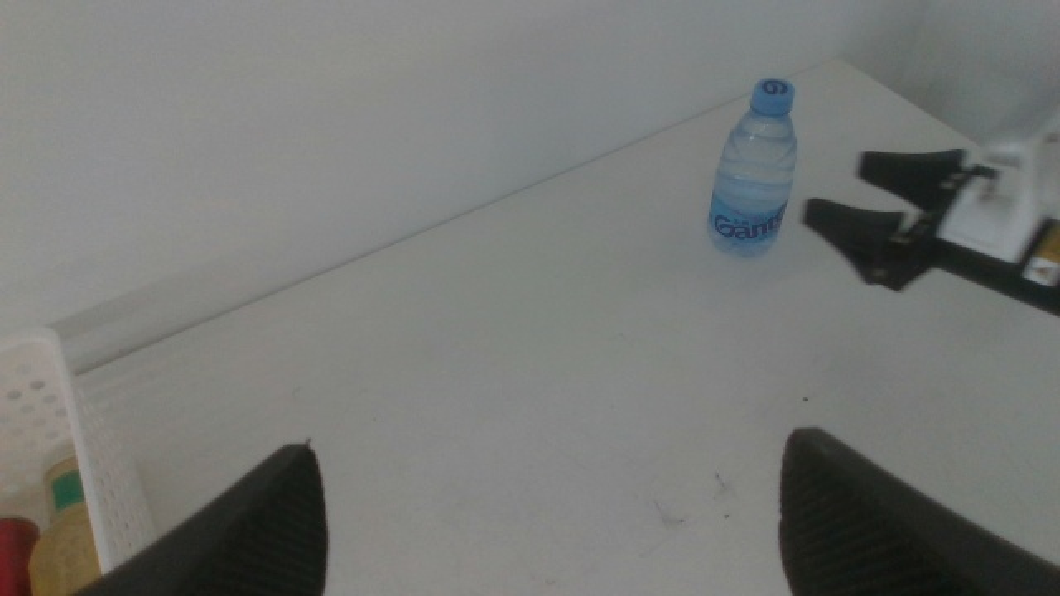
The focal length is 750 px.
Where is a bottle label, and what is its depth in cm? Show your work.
Pixel: (749, 229)
Edge pixels: (709, 216), (781, 225)
Apparent span = √((781 - 709)² + (225 - 216)²) = 73 px
Physical span ≈ 6.2 cm
Depth = focal length · physical span / apparent span = 750 · 6.2 / 73 = 63.7 cm
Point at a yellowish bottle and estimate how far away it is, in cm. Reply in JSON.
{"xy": [63, 562], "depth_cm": 46.7}
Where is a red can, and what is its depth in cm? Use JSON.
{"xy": [20, 535], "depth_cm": 49.6}
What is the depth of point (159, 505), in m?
0.574
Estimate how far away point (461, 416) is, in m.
0.604
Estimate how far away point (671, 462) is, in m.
0.564
